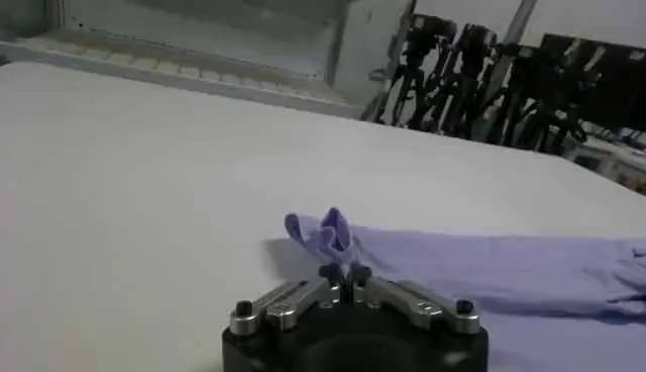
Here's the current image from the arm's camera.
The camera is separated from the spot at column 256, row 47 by 1241 mm.
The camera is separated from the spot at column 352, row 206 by 350 mm.
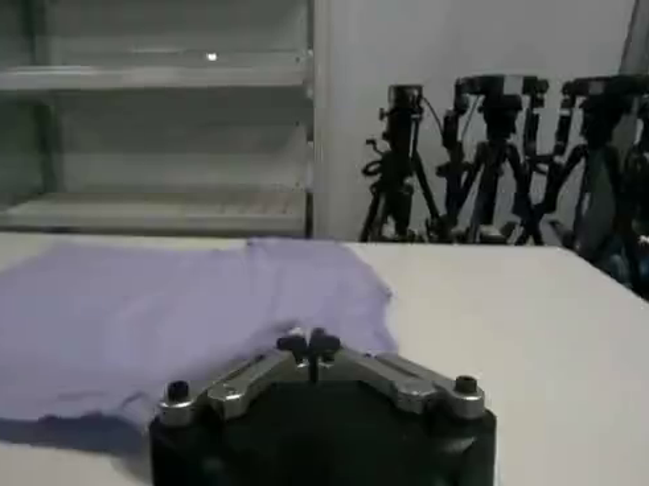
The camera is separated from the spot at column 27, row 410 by 336 mm.
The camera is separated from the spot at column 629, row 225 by 1177 mm.
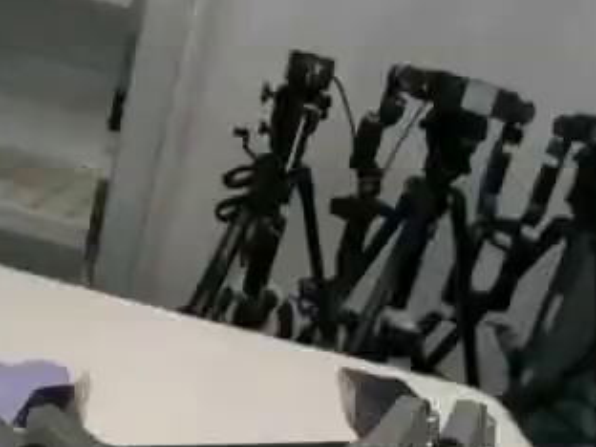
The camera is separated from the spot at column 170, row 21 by 1204 mm.
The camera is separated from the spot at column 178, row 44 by 1217 mm.
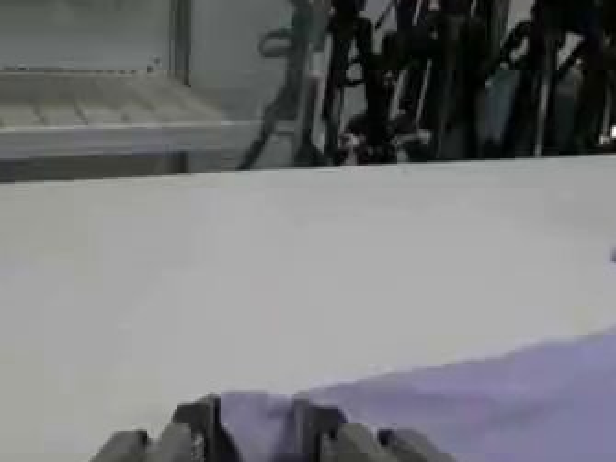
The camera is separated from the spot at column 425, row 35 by 1180 mm.
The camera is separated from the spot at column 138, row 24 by 1132 mm.
